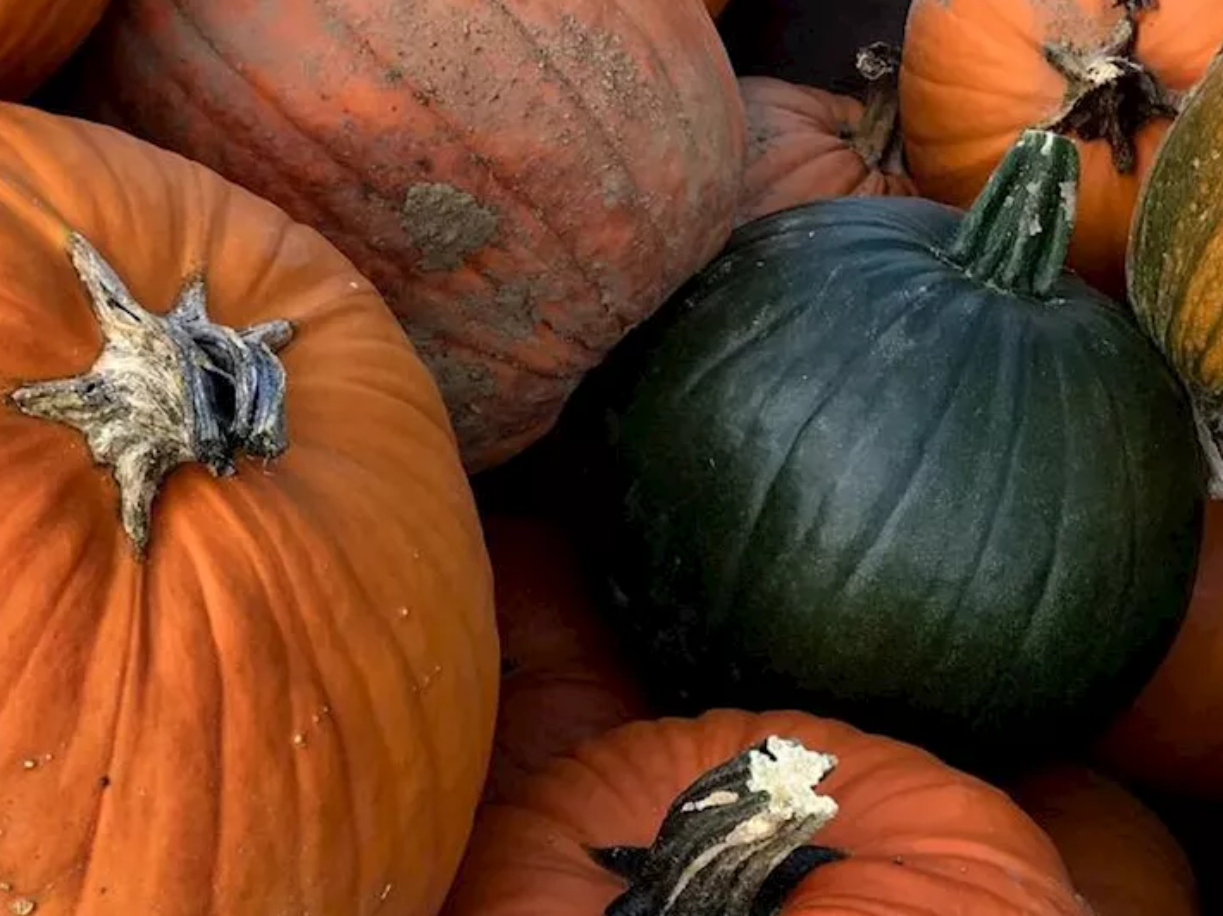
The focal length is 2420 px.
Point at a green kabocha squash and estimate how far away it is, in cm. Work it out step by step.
Location: (900, 477)
Edge pixels: (588, 441), (1199, 508)
Span in the image = sqrt((1199 - 588)^2 + (508 - 441)^2) = 615 px
Real span: about 23.9 cm
Distance = focal length * real span / span in the image = 2420 * 23.9 / 615 = 94.0 cm
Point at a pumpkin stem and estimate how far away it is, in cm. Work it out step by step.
Location: (166, 388)
Edge pixels: (26, 384), (285, 439)
Span in the image = sqrt((285 - 26)^2 + (439 - 384)^2) = 265 px
Real span: about 7.4 cm
Distance = focal length * real span / span in the image = 2420 * 7.4 / 265 = 67.6 cm
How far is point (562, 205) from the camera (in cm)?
88.6
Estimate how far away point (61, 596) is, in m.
0.662
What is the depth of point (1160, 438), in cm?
92.4
